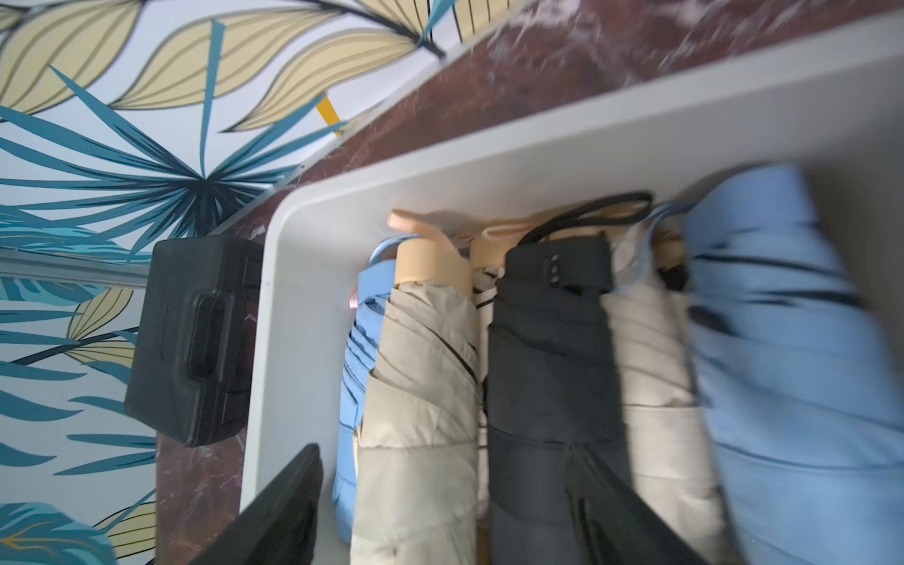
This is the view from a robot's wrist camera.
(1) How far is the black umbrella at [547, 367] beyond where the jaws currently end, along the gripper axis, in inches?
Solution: About 1.9 inches.
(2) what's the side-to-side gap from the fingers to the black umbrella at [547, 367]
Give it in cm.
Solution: Right by 4.5 centimetres.
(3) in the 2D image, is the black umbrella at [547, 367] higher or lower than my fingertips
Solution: Higher.
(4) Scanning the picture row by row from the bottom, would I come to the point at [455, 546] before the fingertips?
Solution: Yes.
